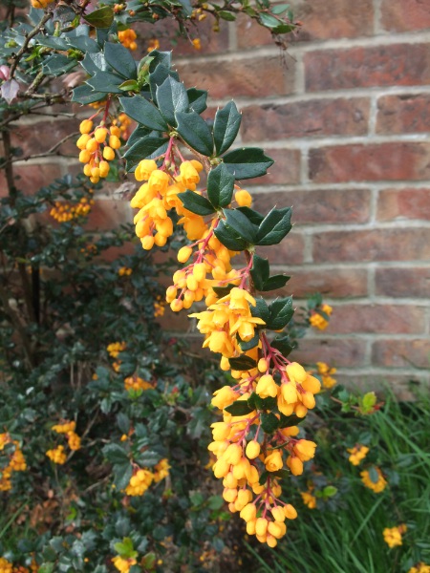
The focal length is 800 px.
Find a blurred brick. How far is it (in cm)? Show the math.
Pixel: (306, 119)
Endpoints: (242, 124), (368, 115)
Size in the image = √((368 − 242)² + (124 − 115)²) = 126 px
Physical size ≈ 21.0 cm
Distance from the camera = focal length × physical size / size in the image = 800 × 21.0 / 126 = 133.3 cm
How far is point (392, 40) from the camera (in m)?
1.24
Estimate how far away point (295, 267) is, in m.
1.48
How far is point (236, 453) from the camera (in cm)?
74.6
